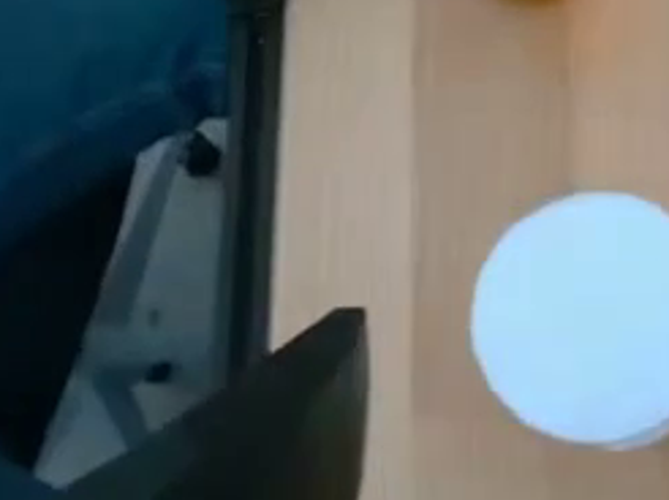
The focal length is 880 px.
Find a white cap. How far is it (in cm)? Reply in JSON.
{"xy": [596, 289], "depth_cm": 15.6}
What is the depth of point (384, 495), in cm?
22.8
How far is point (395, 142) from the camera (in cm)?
25.6
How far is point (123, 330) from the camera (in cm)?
120.9
